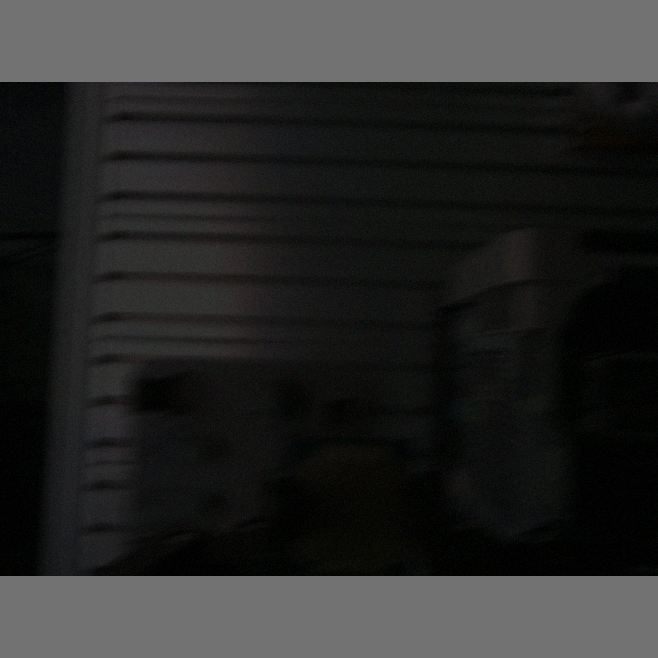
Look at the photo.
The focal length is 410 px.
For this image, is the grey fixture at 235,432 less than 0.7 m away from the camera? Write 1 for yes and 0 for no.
1
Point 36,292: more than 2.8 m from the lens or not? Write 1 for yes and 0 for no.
0
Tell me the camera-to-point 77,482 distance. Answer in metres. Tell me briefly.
Its depth is about 0.384 m.
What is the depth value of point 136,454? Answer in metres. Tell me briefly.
Somewhere near 0.378 m.
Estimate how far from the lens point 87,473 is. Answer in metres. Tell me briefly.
The depth is 0.384 m.
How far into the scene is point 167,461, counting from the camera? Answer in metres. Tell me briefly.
About 0.376 m from the camera.
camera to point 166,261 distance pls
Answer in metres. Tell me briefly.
The depth is 0.394 m.
